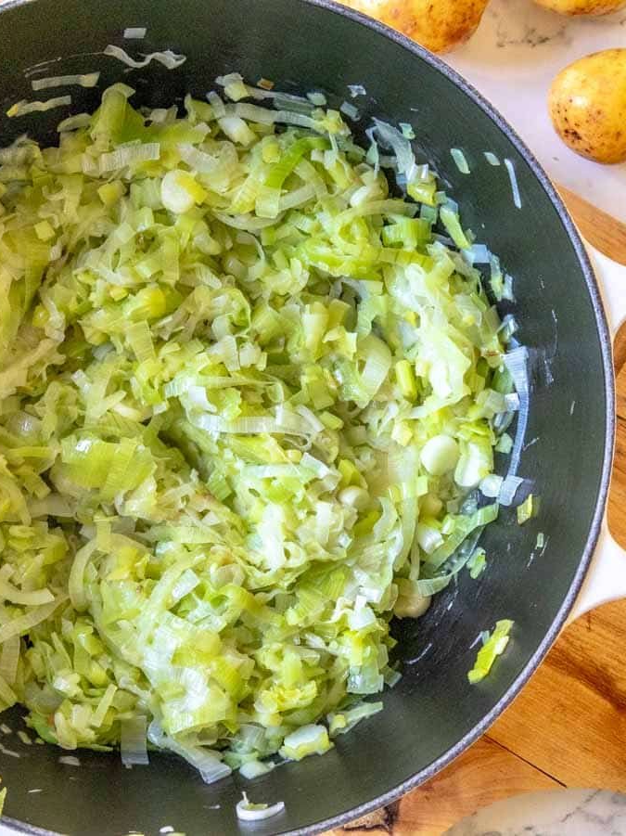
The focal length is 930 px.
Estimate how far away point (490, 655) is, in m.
0.32
